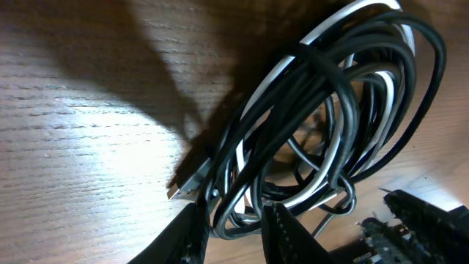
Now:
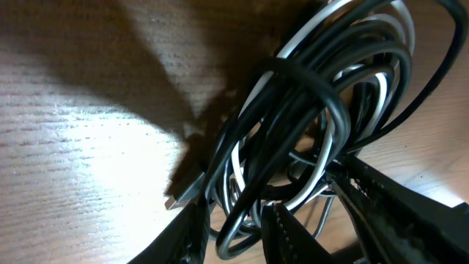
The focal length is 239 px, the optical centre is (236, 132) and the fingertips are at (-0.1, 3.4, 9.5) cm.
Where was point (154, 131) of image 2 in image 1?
[158, 127]
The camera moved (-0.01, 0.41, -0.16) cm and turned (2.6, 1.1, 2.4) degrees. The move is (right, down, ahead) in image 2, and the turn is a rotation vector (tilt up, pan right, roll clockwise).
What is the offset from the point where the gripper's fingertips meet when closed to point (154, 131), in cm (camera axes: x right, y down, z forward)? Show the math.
Same point in image 1: (158, 127)
Lens distortion: small
Corrected for the turn = (158, 127) rotated by (-2.6, -1.1, -2.4) degrees = (153, 141)
Parallax in y = 141 - 131 = 10 px
Pixels from centre = 141 - 132 = 9 px
Depth = (focal length * move down - pixels from centre * move ahead) / parallax = (239 * 0.41 - 9 * (-0.16)) / 10 = (97.99 - (-1.44)) / 10 = 99.43 / 10 = 9.9 cm
Right of the camera = (x - centre x) * depth / focal length = (154 - 236) * 9.9 / 239 = -3.4 cm
Down from the camera = (y - centre y) * depth / focal length = (131 - 132) * 9.9 / 239 = 0.0 cm
From the fingertips = (right, down, depth) - fingertips = (-3.4, 0.0, 9.9) - (-0.1, 3.4, 9.5) = (-3.3, -3.4, 0.4) cm
Would the fingertips close on that exact spot? no
